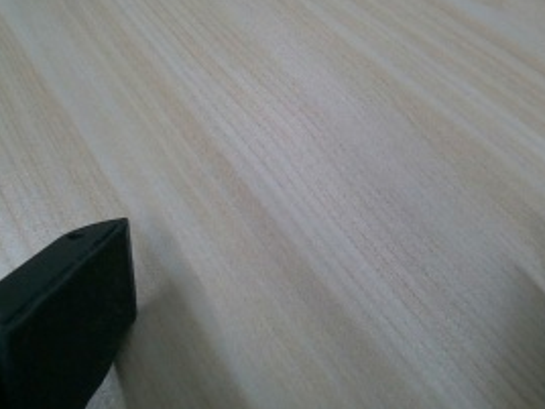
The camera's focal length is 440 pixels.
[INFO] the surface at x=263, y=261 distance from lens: 4.1 in
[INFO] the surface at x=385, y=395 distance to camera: 3.5 in
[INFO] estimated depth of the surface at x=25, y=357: 2.1 in
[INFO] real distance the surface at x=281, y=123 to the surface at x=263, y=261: 1.6 in
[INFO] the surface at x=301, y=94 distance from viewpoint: 4.9 in
